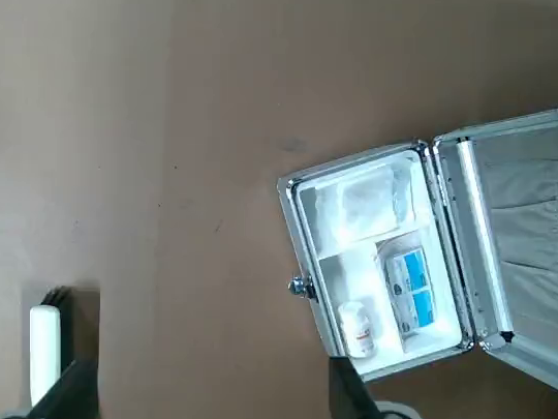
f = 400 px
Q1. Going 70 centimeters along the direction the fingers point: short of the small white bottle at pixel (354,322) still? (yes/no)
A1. No

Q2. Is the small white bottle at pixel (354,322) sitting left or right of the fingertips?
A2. Right

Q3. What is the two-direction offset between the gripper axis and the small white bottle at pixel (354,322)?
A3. Right by 14.3 centimeters, down by 9.8 centimeters

